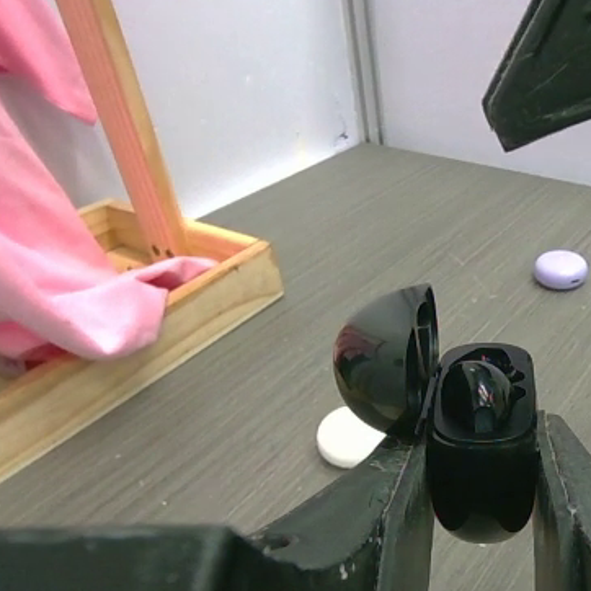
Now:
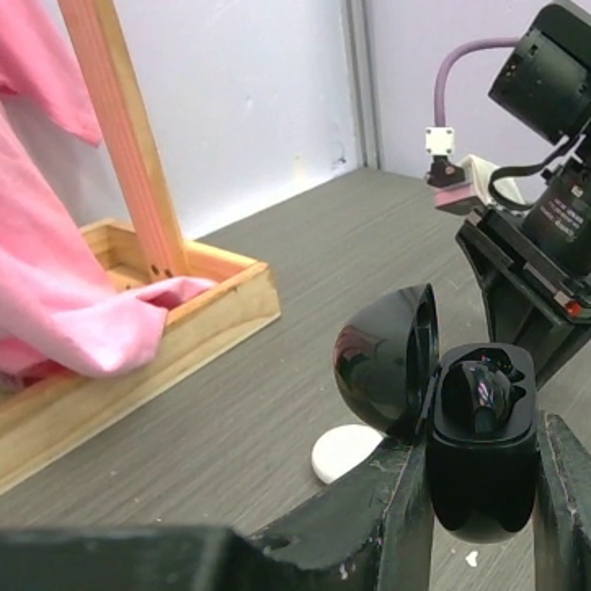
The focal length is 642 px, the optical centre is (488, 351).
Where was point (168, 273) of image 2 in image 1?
[169, 253]
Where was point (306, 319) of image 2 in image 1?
[309, 298]
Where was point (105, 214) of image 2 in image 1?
[103, 195]
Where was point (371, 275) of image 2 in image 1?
[374, 252]
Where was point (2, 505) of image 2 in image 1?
[6, 490]
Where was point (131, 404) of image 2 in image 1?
[134, 386]
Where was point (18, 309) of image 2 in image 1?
[14, 291]
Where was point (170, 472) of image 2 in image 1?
[175, 455]
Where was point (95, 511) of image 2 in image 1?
[100, 495]
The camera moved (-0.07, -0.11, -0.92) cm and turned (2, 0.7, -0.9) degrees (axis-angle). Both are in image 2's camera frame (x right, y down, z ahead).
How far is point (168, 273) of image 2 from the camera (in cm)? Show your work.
Match in image 1: (169, 253)
Lens distortion: small
With the camera's turn undone = (169, 253) rotated by (-2, -0.7, 0.9) degrees = (162, 270)
Shift in x = 162 − 168 = -6 px, too small to triangulate
Depth by eye ≈ 59.4 cm
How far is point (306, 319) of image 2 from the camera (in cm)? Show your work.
Match in image 1: (309, 298)
Lens distortion: small
With the camera's turn undone = (309, 298) rotated by (-2, -0.7, 0.9) degrees = (302, 317)
Shift in x = 302 − 306 = -4 px, too small to triangulate
Depth by eye ≈ 59.2 cm
